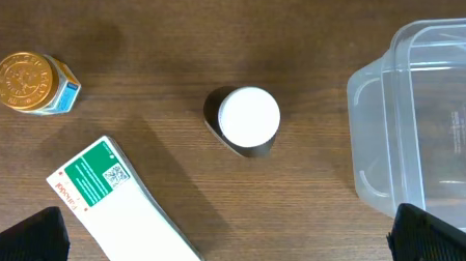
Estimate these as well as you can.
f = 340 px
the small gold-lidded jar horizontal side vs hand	left
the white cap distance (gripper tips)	7.5 cm
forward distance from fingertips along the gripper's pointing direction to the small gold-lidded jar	13.1 cm
